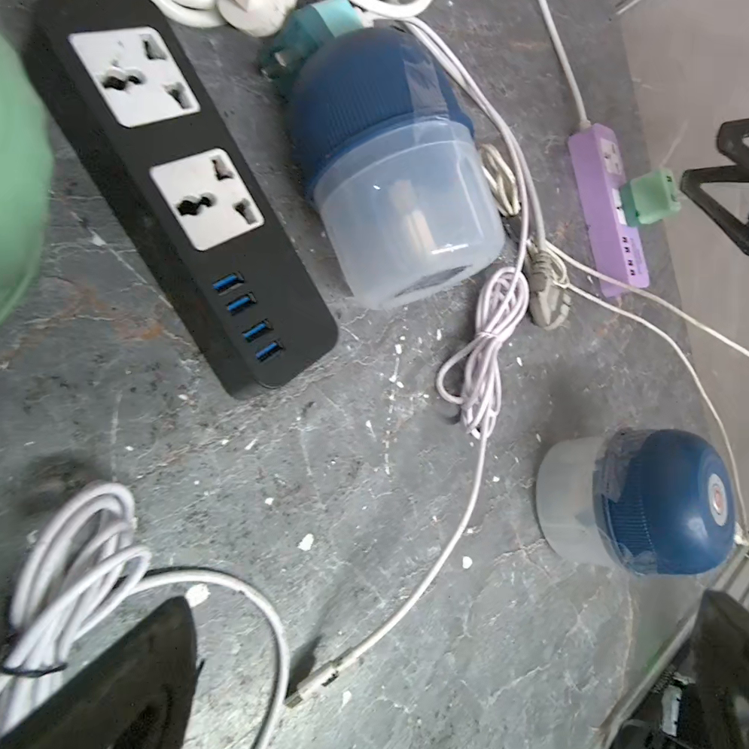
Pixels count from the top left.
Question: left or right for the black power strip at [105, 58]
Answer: To line up with the black power strip at [105, 58], the gripper must shift left.

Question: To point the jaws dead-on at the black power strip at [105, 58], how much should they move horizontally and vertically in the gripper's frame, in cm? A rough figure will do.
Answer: The in-plane displacement from the gripper axis to the black power strip at [105, 58] amounts to 13 centimetres to the left and 9 centimetres up.

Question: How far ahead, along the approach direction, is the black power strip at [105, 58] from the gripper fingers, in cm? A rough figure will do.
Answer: The forward offset of the black power strip at [105, 58] from the gripper's fingertips along the gripper's axis is 15 centimetres.

